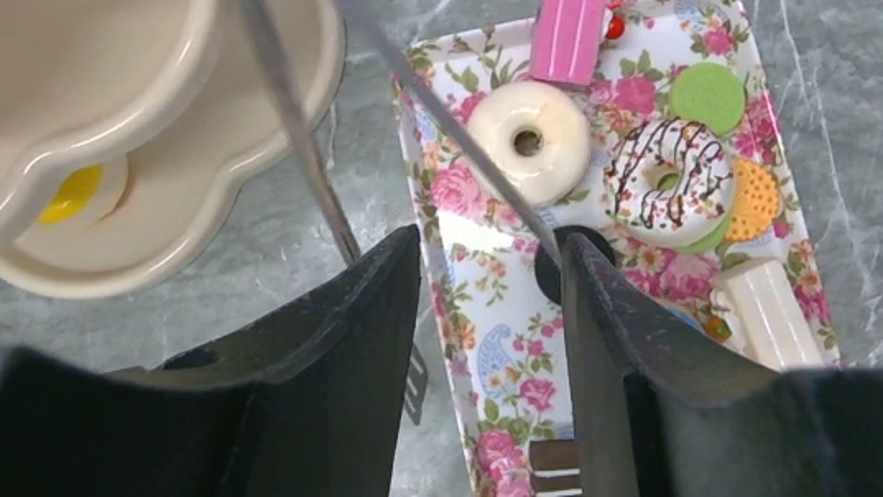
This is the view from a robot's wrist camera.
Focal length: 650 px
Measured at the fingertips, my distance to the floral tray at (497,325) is 0.228 m.
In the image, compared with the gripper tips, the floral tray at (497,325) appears lower.
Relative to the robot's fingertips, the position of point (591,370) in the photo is lower.
